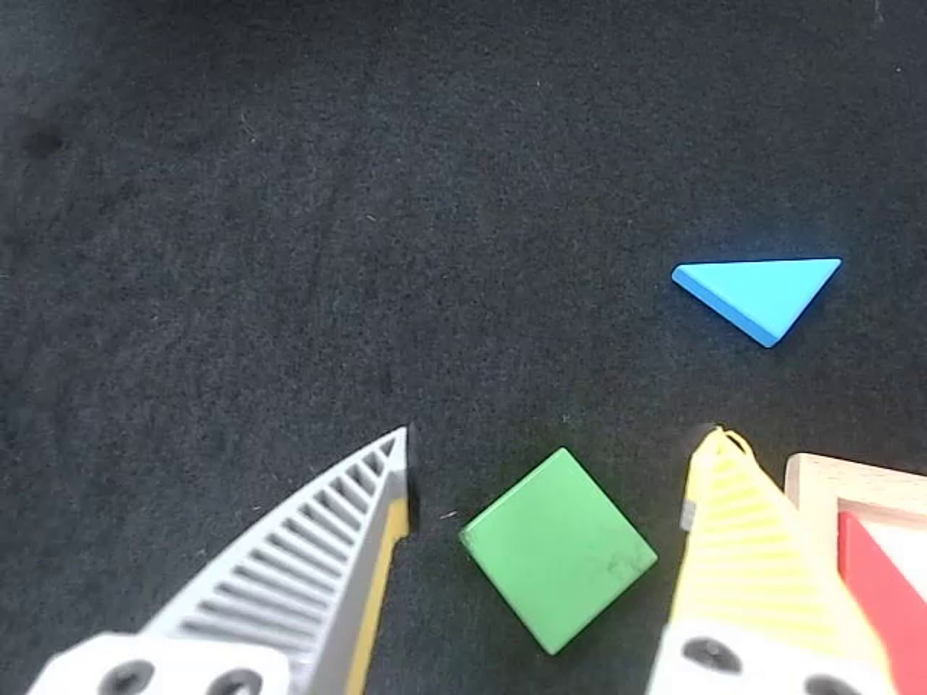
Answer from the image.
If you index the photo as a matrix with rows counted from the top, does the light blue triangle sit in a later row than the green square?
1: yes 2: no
2
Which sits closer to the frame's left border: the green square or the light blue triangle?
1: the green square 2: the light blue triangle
1
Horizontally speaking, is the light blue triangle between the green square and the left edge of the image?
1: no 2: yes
1
